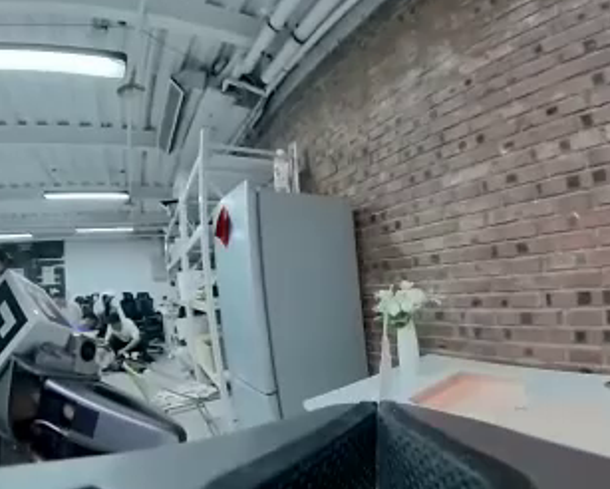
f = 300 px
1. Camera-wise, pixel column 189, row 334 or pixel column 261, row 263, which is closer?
Pixel column 261, row 263.
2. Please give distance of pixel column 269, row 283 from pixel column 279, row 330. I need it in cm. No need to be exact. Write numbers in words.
Twenty centimetres.
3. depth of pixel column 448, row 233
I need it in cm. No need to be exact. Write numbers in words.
One hundred eight centimetres.
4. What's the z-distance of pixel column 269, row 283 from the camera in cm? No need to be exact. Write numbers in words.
One hundred twenty-three centimetres.
